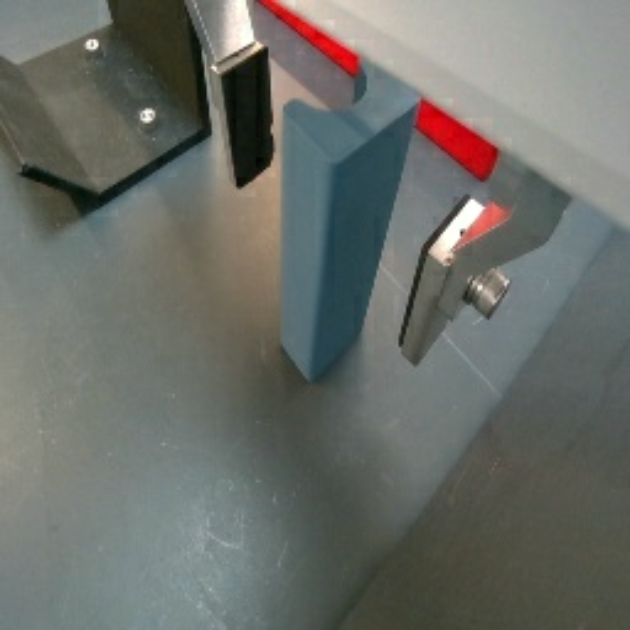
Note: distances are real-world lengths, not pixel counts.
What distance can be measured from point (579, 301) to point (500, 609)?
0.452ft

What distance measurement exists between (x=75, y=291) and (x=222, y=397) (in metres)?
0.09

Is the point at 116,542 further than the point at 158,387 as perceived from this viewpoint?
No

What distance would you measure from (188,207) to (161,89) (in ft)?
0.26

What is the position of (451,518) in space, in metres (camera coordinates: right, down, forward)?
(0.055, 0.058, 0.146)

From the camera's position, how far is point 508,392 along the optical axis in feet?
0.58

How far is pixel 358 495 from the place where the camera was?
164 millimetres

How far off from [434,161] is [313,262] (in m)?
0.16

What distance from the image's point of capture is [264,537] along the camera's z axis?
155mm

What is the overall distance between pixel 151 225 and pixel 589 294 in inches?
9.40

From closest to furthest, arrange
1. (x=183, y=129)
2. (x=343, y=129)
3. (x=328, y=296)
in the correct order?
1. (x=343, y=129)
2. (x=328, y=296)
3. (x=183, y=129)

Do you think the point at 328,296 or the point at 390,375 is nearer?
the point at 328,296

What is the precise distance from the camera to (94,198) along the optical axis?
222 millimetres

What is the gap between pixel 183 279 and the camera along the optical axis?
205 millimetres

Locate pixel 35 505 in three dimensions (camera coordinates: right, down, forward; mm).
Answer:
(-111, 58, 155)

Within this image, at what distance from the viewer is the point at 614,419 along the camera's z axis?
0.14 m

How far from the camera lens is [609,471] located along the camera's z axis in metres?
0.13

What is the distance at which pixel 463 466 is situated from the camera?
0.16 meters

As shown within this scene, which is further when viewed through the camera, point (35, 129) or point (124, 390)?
point (35, 129)

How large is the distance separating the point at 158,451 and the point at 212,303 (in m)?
0.06

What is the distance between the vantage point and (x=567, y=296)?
8.51 inches

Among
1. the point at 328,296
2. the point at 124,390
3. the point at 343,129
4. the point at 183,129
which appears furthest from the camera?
the point at 183,129

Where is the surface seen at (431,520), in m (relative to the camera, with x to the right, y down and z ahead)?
(0.049, 0.060, 0.150)
